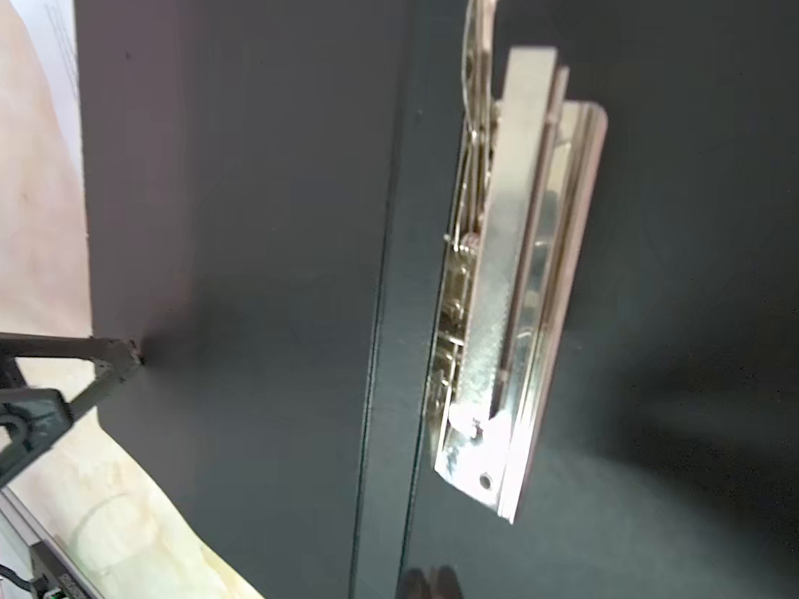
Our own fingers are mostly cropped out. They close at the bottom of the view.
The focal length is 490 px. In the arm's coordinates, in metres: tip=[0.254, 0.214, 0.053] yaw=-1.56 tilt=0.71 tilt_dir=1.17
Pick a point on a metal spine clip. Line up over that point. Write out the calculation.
Metal spine clip: pixel (530, 139)
Where the gripper would land: (525, 494)
Offset right in the image ≈ 0.009 m
Offset up in the image ≈ 0.080 m
Image right, in the arm's axes = (cos(yaw), sin(yaw)) = (cos(-1.56), sin(-1.56)) = (0.011, -1.000)
Image up, in the arm's axes = (-sin(yaw), cos(yaw)) = (1.000, 0.011)
Move = offset right · image right + offset up · image up = 0.009 · (0.011, -1.000) + 0.080 · (1.000, 0.011) = (0.080, -0.008) m
New position = tip + move = (0.254, 0.214) + (0.080, -0.008) = (0.334, 0.206) m
Distance to move = √(0.080² + (-0.008)²) = 0.080 m
Already lined up (within 0.02 m)? 0.080 ≥ 0.02, so no
